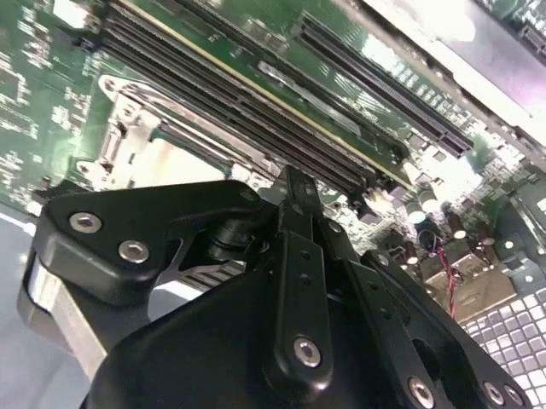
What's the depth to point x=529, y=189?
16.2 cm
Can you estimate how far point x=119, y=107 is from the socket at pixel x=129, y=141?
1.6 cm
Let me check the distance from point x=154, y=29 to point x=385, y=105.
10.0 cm
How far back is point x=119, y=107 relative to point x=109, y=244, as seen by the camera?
8.9 cm
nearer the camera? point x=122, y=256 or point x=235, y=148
point x=122, y=256
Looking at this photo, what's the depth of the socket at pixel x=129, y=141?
16.6 cm
